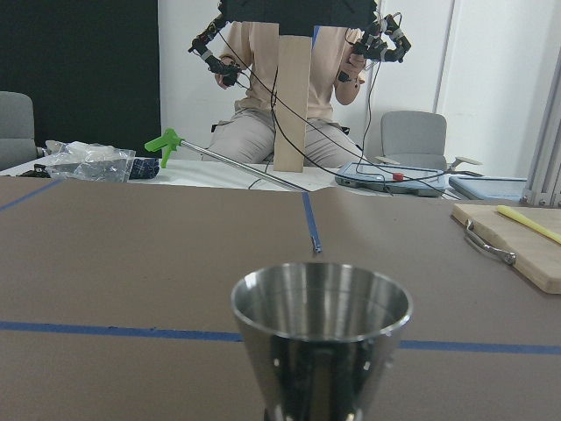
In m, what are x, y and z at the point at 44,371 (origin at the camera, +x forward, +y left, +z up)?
(0.255, 0.149, -0.100)

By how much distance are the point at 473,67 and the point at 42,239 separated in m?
2.643

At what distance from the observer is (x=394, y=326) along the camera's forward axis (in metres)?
0.183

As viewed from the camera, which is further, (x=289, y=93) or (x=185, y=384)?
(x=289, y=93)

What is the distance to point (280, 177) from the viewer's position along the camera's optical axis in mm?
1212

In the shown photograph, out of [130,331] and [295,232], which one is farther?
[295,232]

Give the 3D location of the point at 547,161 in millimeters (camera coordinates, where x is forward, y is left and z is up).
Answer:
(636, -417, 80)

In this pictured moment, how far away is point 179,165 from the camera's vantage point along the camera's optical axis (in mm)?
1286

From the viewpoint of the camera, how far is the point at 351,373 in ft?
0.547

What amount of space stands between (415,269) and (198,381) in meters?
0.258

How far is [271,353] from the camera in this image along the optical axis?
0.174 meters

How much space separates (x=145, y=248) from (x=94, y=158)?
57.4 centimetres

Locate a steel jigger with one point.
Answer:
(320, 320)

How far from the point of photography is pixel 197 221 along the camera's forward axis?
523mm

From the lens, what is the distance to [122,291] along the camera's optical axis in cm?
35.1

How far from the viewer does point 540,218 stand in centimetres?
55.3

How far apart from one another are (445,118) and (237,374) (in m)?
2.527

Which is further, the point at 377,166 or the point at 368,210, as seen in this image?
the point at 377,166
